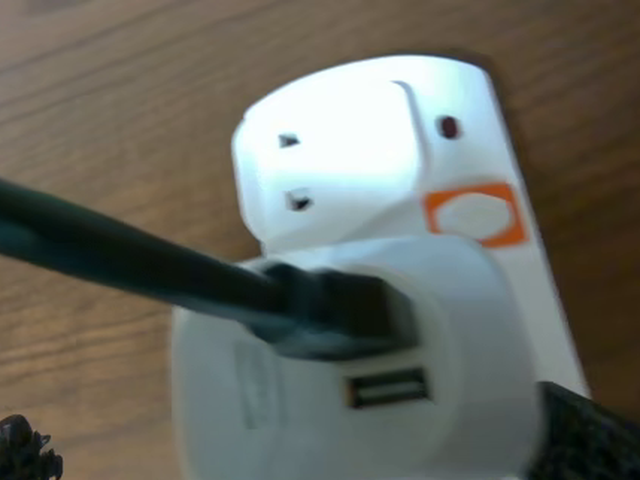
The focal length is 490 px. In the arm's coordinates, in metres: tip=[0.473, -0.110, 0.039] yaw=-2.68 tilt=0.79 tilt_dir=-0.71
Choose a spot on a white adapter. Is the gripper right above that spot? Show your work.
White adapter: at (311, 395)
Where the gripper would land: (261, 443)
Offset right in the image ~ 0.013 m
Offset up in the image ~ 0.009 m
Image right, in the arm's axes = (cos(yaw), sin(yaw)) = (cos(-2.68), sin(-2.68)) = (-0.895, -0.445)
Image up, in the arm's axes = (-sin(yaw), cos(yaw)) = (0.445, -0.895)
Move = offset right * image right + offset up * image up = 0.013 * (-0.895, -0.445) + 0.009 * (0.445, -0.895) = (-0.008, -0.014) m
Goal = tip + move = (0.473, -0.110) + (-0.008, -0.014) = (0.465, -0.124) m
Length of the move = sqrt((-0.008)**2 + (-0.014)**2) = 0.016 m
Lined up (within 0.02 m)? 0.016 < 0.02, so yes
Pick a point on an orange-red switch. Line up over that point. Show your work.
Orange-red switch: at (475, 212)
Where the gripper would land: (261, 443)
Offset right in the image ~ 0.044 m
Offset up in the image ~ 0.051 m
Image right, in the arm's axes = (cos(yaw), sin(yaw)) = (cos(-2.68), sin(-2.68)) = (-0.895, -0.445)
Image up, in the arm's axes = (-sin(yaw), cos(yaw)) = (0.445, -0.895)
Move = offset right * image right + offset up * image up = 0.044 * (-0.895, -0.445) + 0.051 * (0.445, -0.895) = (-0.017, -0.065) m
Goal = tip + move = (0.473, -0.110) + (-0.017, -0.065) = (0.456, -0.175) m
Length of the move = sqrt((-0.017)**2 + (-0.065)**2) = 0.067 m
Lined up before moving (within 0.02 m)? 0.067 >= 0.02, so no
